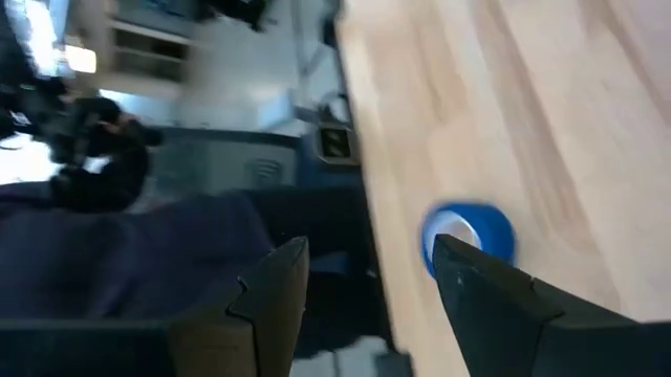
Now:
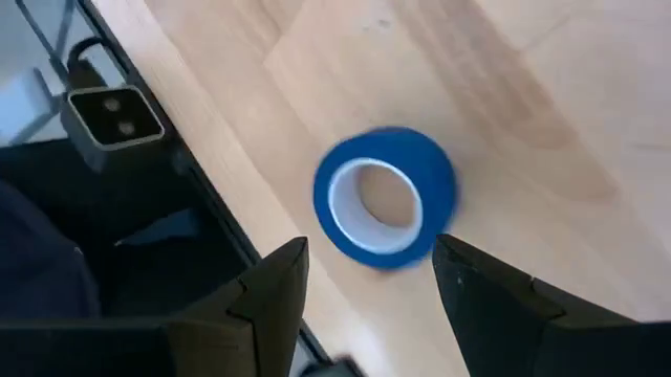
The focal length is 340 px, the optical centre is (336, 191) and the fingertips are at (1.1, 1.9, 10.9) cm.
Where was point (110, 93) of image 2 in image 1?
[336, 130]
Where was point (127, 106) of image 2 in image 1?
[342, 140]
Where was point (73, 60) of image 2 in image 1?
[325, 103]
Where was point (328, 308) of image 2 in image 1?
[412, 316]
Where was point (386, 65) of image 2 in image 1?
[494, 164]
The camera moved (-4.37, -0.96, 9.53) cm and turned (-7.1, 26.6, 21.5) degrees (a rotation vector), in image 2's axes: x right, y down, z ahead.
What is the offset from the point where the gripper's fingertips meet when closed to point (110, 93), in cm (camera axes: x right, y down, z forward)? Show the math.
Match in image 1: (336, 130)
Lens distortion: small, but the parallax is too slight for a reliable depth
Depth by eye ≈ 21.8 cm
Right of the camera ≈ -14.7 cm
Down from the camera ≈ -6.3 cm
Offset = (right, down, depth) − fingertips = (-14.7, -6.3, 21.8) − (1.1, 1.9, 10.9) = (-15.8, -8.2, 10.9) cm
Between the fingers? no
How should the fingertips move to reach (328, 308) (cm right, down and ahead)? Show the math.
Match in image 1: (412, 316)
Lens distortion: small
Corrected for the turn = (412, 316) rotated by (7.1, -26.6, -21.5) degrees = (286, 263)
Shift in y = 263 − 308 = -45 px
Pixels from centre = 263 − 191 = 72 px
Depth = (focal length × move down − pixels from centre × move ahead) / shift = (340 × (-0.96) − 72 × 9.53) / (-45) = (-326.4 − 686.16) / (-45) = -1012.56 / (-45) = 22.5 cm
Right of the camera = (x − centre x) × depth / focal length = (328 − 336) × 22.5 / 340 = -0.5 cm
Down from the camera = (y − centre y) × depth / focal length = (308 − 191) × 22.5 / 340 = 7.7 cm
Offset = (right, down, depth) − fingertips = (-0.5, 7.7, 22.5) − (1.1, 1.9, 10.9) = (-1.6, 5.8, 11.6) cm
Between the fingers? no
